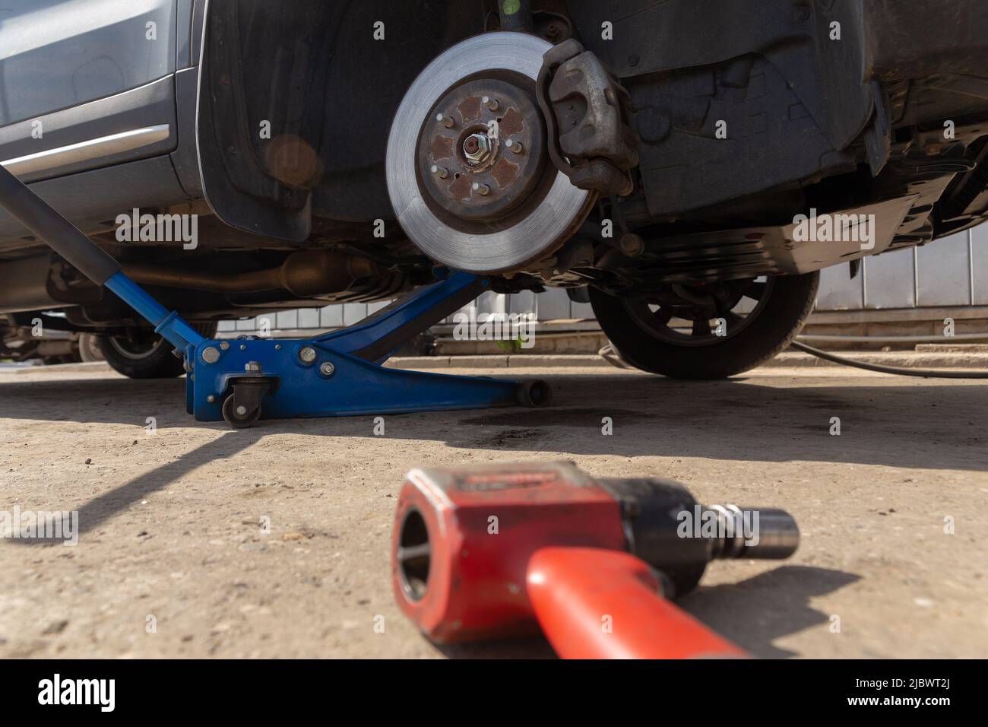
How far is it from the red impact wrench at (567, 557) over to the brake caliper at (587, 121)? Use a full sentence.
The distance of the red impact wrench at (567, 557) from the brake caliper at (587, 121) is about 618 millimetres.
How far is it from the exhaust pipe at (280, 278) over to the brake disc at (480, 160)? Use a full sentence.
The distance of the exhaust pipe at (280, 278) from the brake disc at (480, 160) is about 736 millimetres.
How far is it from the surface at (705, 542) over to the surface at (679, 79)? Use a full sentence.
The distance of the surface at (705, 542) from the surface at (679, 79) is about 721 millimetres.
How far is it from the surface at (968, 2) over to the surface at (733, 133)? Use a full sentence.
The distance of the surface at (968, 2) from the surface at (733, 133) is about 298 millimetres.
As seen in the photo, which lies farther from the camera: the brake disc at (480, 160) or the exhaust pipe at (280, 278)? Use a full sentence.
Depth comparison of the brake disc at (480, 160) and the exhaust pipe at (280, 278): the farther is the exhaust pipe.
Farther one, the brake caliper at (587, 121) or the red impact wrench at (567, 557)? Use a full sentence.
Between the brake caliper at (587, 121) and the red impact wrench at (567, 557), the more distant from the lens is the brake caliper.
Identify the one closer to the camera: the surface at (679, 79) or the surface at (968, 2). Use a full sentence.
The nearer to the camera, of the surface at (679, 79) and the surface at (968, 2), is the surface at (968, 2).
Relative to the camera, is the surface at (733, 133) farther off than the surface at (705, 542)?
yes
